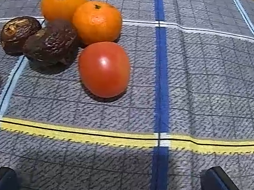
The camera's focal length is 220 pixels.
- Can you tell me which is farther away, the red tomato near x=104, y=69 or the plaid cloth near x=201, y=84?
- the plaid cloth
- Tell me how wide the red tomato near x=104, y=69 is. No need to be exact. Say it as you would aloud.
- three centimetres
